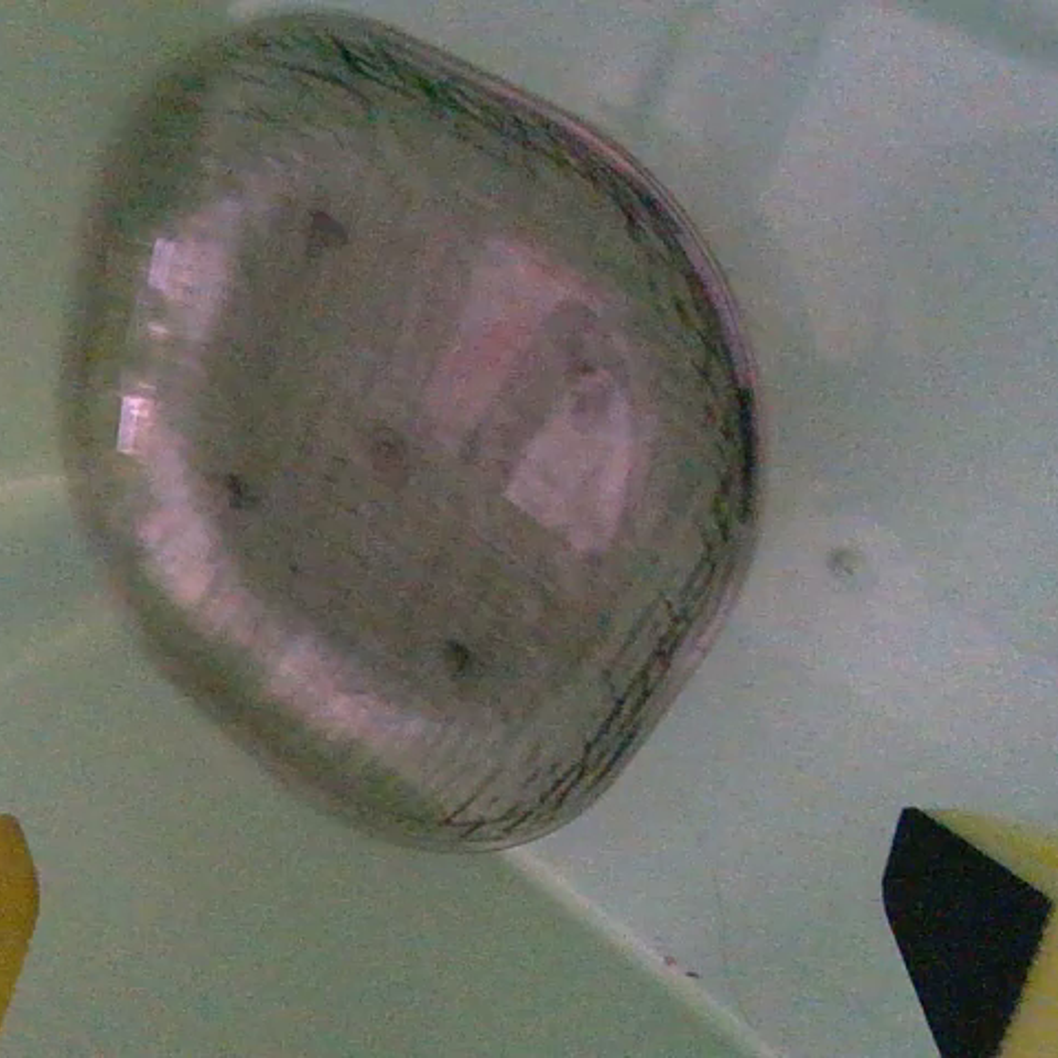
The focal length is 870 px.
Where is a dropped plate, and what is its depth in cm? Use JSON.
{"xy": [415, 441], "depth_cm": 17.7}
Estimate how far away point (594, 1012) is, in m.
0.18
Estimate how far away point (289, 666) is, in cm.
19.5
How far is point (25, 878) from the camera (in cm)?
9.2
